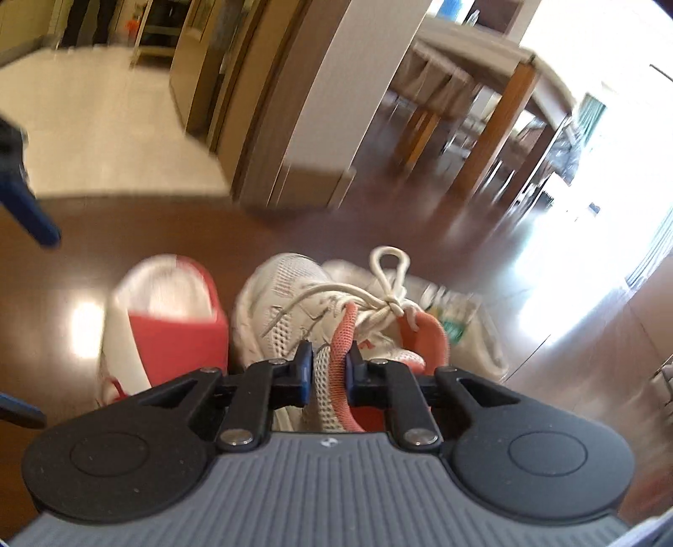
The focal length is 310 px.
Would you say the spot at (299, 236) sits under 120 cm away from the camera?
yes
Which lies at the greater depth: the spot at (307, 16) or the spot at (426, 77)?
the spot at (426, 77)
Find the depth of the spot at (510, 449). Use centimetres.
roughly 4.7 cm
distance from the spot at (323, 145) to the spot at (368, 203)? Use centimetres.
roughly 24.3 cm
Would you say the spot at (368, 203) or the spot at (323, 145) is farther from the camera?
the spot at (368, 203)
